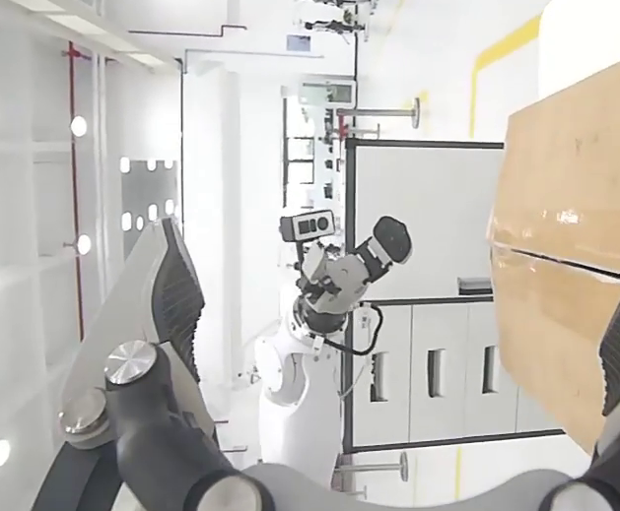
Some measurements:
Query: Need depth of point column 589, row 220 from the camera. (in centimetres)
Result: 25.4 cm or so.
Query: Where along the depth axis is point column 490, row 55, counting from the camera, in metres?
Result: 2.340 m.
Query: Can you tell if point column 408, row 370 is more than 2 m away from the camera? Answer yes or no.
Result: no
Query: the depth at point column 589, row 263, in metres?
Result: It's 0.253 m away.
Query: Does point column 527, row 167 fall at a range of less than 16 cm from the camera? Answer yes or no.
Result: no
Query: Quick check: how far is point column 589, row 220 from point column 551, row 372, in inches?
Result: Around 5.1 in.
